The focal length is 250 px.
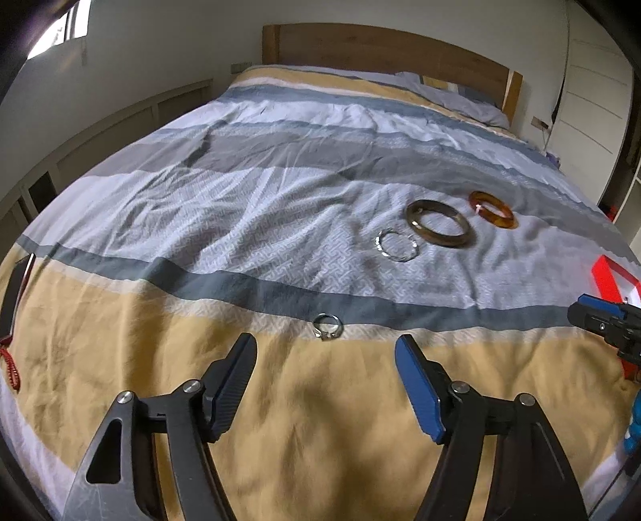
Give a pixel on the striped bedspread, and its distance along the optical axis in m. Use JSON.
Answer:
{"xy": [240, 224], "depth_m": 0.210}

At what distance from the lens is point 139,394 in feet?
0.35

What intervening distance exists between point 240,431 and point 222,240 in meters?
0.15

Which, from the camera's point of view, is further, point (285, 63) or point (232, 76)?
point (232, 76)

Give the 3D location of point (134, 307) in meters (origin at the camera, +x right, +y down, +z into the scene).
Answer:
(-0.140, 0.025, 0.139)

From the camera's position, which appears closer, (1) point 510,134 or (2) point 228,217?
(2) point 228,217

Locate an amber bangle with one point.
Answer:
(497, 218)

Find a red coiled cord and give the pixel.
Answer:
[10, 368]

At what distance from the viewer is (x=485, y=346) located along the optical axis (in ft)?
0.49

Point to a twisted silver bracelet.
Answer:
[381,244]

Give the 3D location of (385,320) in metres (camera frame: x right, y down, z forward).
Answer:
(0.041, 0.032, 0.164)

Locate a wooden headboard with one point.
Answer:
(381, 43)

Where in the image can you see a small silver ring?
(325, 334)

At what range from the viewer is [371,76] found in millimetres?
1041

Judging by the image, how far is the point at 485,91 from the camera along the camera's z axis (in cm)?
110.4

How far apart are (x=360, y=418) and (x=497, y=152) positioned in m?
0.83

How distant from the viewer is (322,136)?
0.41m

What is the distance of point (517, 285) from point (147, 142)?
0.73 meters

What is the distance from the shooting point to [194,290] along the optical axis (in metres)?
0.16

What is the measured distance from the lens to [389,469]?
0.322ft

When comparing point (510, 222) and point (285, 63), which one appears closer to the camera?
point (510, 222)

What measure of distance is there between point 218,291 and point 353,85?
1.29 meters

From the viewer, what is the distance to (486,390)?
4.98 inches
